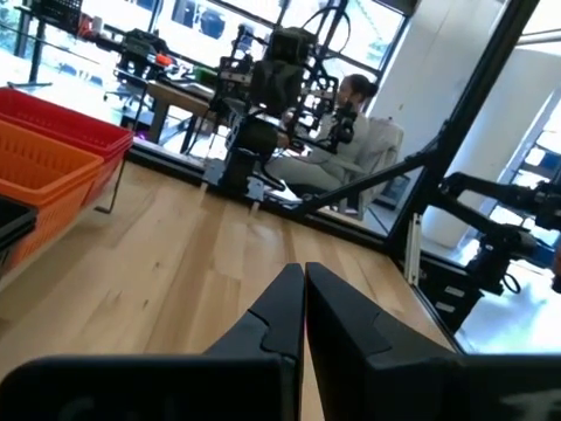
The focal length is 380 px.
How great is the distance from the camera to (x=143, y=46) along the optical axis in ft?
9.965

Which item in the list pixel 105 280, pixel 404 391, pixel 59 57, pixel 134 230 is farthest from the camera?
pixel 59 57

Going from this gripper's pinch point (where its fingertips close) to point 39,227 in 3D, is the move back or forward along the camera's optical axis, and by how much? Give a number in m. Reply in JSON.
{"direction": "forward", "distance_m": 0.157}

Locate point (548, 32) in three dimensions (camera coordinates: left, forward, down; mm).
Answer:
(-2440, 3517, -1623)

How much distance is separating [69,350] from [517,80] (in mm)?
4318

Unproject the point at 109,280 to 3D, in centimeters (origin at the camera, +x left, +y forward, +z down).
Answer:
(17.5, 37.8, 7.1)

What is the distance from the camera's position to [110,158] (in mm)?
369

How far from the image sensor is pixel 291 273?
0.325 feet

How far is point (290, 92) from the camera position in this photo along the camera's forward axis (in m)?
0.563

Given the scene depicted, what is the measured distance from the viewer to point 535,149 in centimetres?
379.6

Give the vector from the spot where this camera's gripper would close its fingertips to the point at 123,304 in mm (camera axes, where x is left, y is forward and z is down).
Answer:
(156, 244, 69)

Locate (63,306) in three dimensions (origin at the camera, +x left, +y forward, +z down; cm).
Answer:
(18.9, 32.0, 8.4)

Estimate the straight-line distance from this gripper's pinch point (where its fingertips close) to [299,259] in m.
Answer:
0.506

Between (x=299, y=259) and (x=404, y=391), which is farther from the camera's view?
(x=299, y=259)

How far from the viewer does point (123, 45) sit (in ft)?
9.928

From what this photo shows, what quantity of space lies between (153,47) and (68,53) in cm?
72.6

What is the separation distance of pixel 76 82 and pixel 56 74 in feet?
0.579

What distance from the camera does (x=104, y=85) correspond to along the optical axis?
123.30 inches

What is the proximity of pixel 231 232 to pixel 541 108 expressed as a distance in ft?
13.346

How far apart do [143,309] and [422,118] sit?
12.751 feet

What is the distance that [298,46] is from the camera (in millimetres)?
582

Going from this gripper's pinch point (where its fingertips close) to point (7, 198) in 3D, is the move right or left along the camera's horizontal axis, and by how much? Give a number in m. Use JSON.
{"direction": "left", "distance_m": 0.181}

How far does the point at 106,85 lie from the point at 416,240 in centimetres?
314.1

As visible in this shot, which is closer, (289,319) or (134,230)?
(289,319)

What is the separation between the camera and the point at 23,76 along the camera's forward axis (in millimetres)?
3099

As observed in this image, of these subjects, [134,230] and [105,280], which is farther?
[134,230]

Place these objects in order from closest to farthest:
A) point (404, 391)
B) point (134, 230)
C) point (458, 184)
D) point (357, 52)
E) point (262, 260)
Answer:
point (404, 391), point (134, 230), point (262, 260), point (458, 184), point (357, 52)
